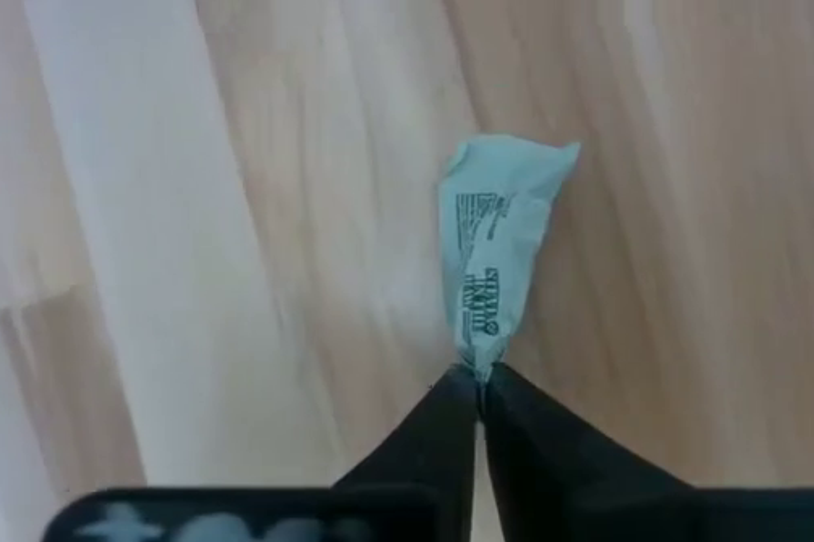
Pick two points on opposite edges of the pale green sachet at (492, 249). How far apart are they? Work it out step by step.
Real size ≈ 1.9 cm
Edge pixels: (441, 231), (532, 263)
Size in pixels = sqrt((532 - 441)^2 + (263 - 231)^2) = 96 px
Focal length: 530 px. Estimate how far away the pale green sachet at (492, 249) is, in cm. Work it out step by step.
Depth = focal length * real size / size in pixels = 530 * 1.9 / 96 = 10.5 cm
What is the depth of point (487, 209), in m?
0.103
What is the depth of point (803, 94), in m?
0.097
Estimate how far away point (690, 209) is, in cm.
10.1
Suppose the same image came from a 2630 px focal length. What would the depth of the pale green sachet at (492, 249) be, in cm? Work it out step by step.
Depth = focal length * real size / size in pixels = 2630 * 1.9 / 96 = 52.1 cm
